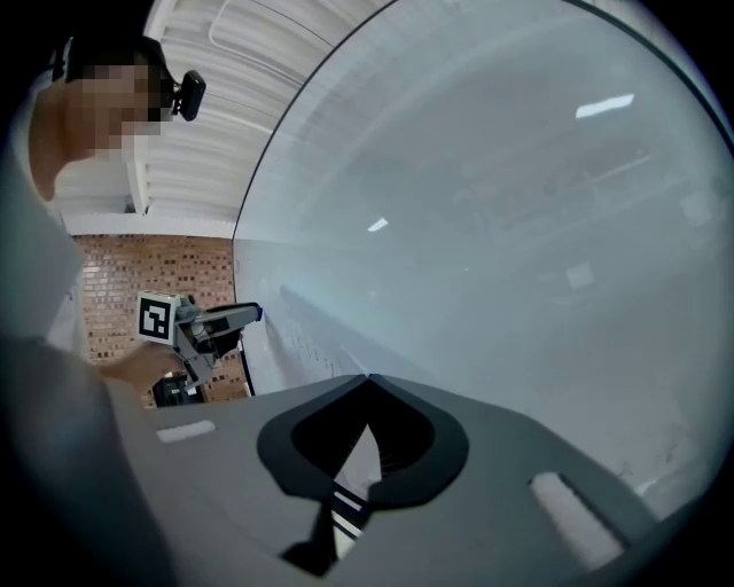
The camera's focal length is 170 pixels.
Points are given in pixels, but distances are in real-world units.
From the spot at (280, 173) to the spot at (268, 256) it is 16.2 centimetres.
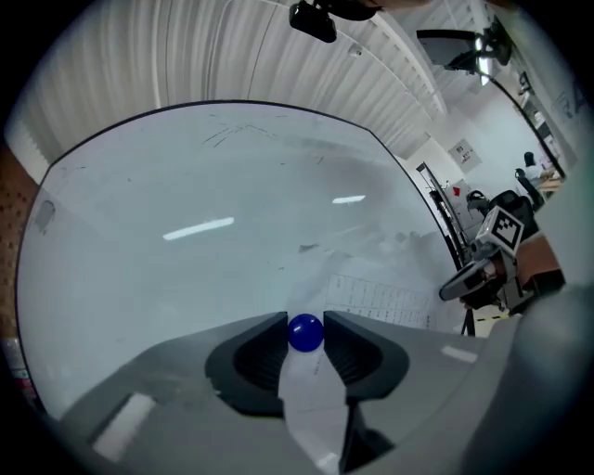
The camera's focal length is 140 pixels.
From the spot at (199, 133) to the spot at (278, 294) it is 31.6 centimetres.
